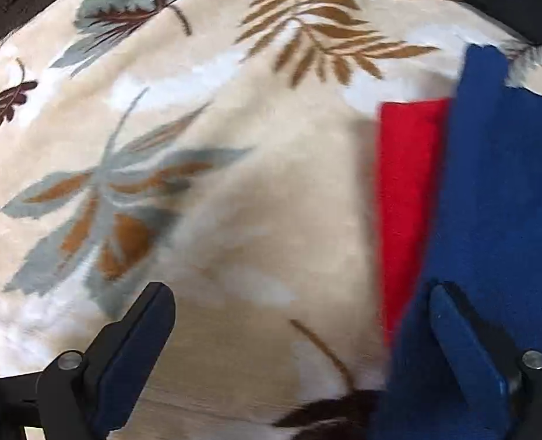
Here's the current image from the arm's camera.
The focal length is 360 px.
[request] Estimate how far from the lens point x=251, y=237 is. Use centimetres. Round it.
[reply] 16 cm
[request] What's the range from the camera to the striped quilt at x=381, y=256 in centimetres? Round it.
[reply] I can't find the striped quilt in this picture.
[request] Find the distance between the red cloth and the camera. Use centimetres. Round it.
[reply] 14 cm
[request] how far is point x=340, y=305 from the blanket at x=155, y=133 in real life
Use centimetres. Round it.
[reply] 14 cm
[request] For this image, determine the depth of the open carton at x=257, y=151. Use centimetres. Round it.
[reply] I can't tell, because I don't see any open carton.
